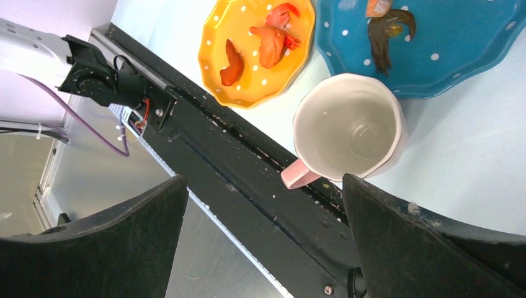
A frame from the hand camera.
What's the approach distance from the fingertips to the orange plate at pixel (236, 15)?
Roughly 33.5 cm
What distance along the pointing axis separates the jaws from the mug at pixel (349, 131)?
Roughly 11.8 cm
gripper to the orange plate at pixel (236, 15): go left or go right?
Left
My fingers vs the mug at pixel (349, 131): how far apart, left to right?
Right 9.2 cm
